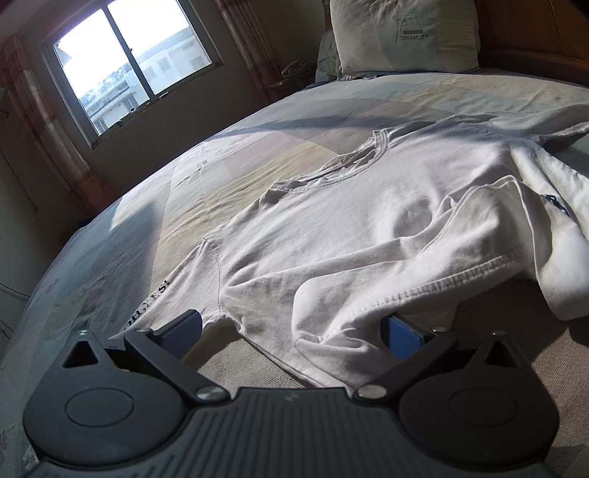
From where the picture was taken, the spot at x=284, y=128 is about 70 centimeters away.
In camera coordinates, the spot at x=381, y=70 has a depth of 87 centimeters.
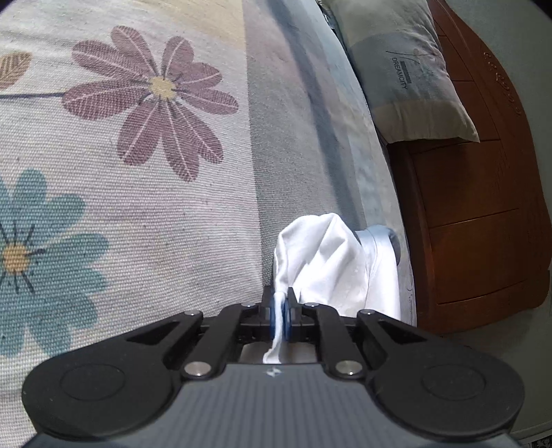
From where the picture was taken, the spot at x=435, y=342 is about 6 centimeters away.
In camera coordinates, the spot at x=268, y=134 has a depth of 18 centimeters.
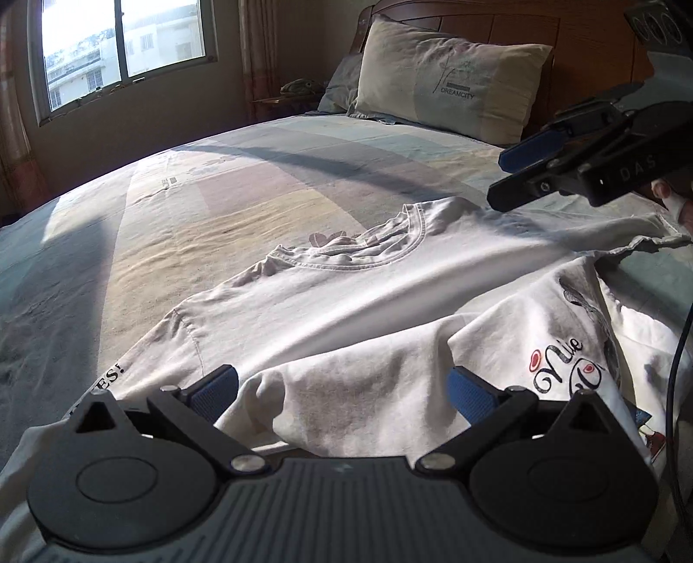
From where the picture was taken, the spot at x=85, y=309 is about 31 centimeters away.
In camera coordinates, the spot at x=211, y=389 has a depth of 11 centimeters.
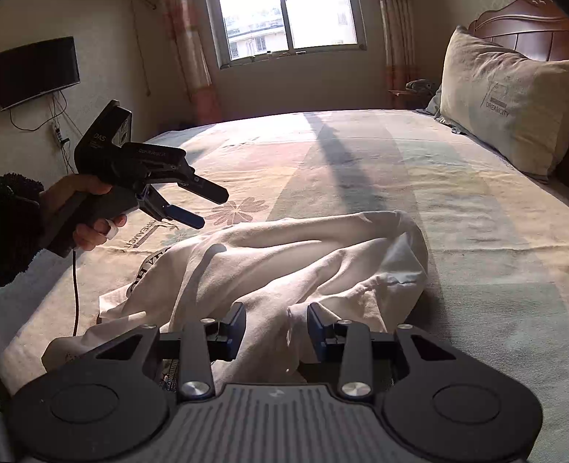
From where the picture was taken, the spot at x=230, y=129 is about 126 centimeters away.
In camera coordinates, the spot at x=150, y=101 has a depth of 233 centimeters.
